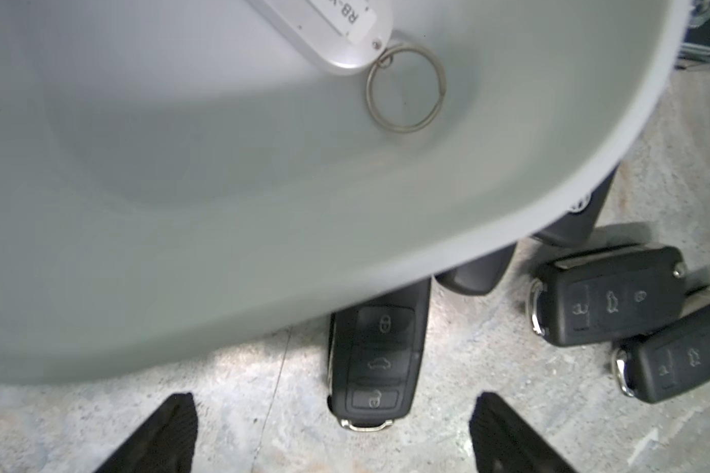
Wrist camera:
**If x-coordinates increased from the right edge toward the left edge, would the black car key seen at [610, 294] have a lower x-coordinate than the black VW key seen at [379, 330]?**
Yes.

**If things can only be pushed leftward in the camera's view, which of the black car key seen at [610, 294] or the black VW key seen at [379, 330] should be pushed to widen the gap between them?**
The black VW key.

